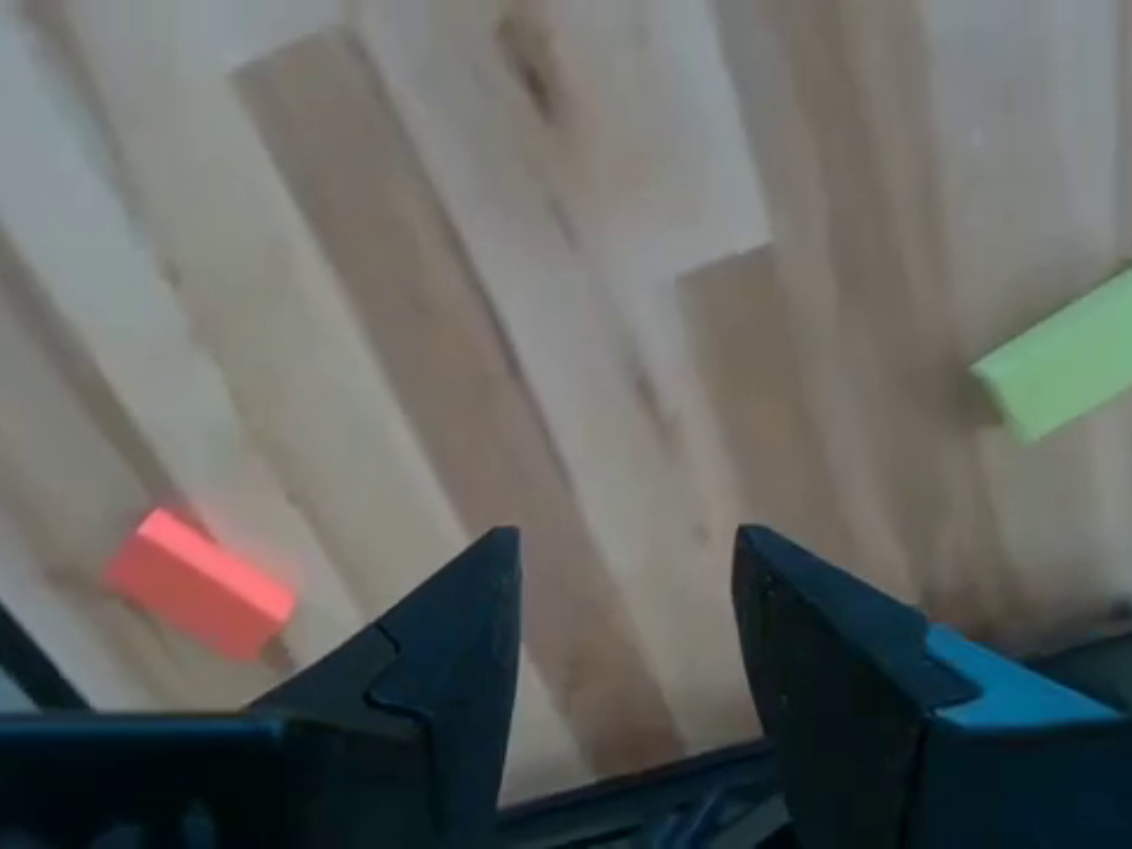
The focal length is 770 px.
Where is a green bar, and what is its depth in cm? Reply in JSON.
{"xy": [1086, 350], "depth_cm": 23.5}
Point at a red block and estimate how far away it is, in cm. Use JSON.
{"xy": [199, 581], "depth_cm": 27.2}
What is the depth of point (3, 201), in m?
0.230
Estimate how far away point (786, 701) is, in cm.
8.6
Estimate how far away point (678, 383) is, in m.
0.259
